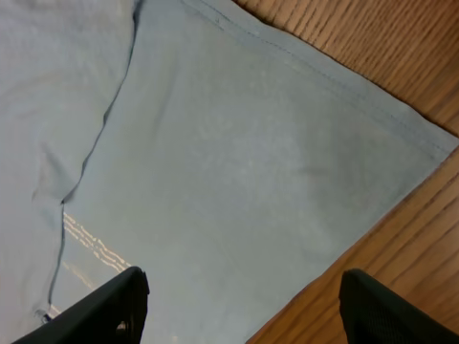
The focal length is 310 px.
Compute the lateral displacement of the cloth at (259,154) from the center of the fingertips.
Answer:
0.010 m to the right.
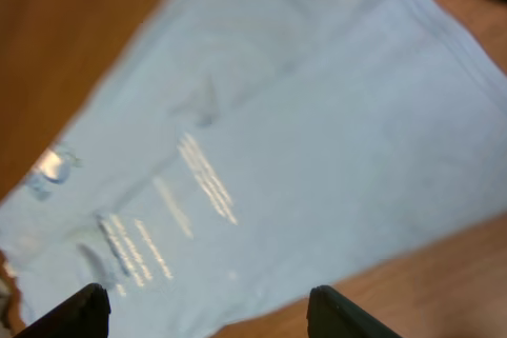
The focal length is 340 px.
Compute the lateral displacement of the cloth at (305,131) from the center of the fingertips.
Answer:
0.094 m to the right.
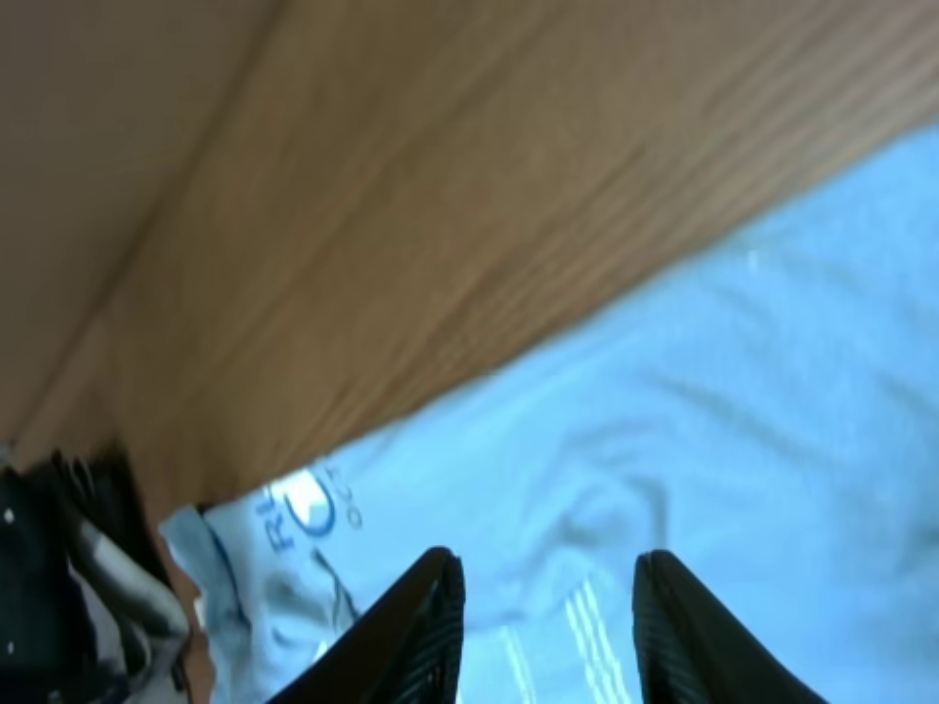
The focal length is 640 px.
Compute the lateral displacement of the cloth at (846,417) from the center of the fingertips.
Answer:
0.122 m to the right.
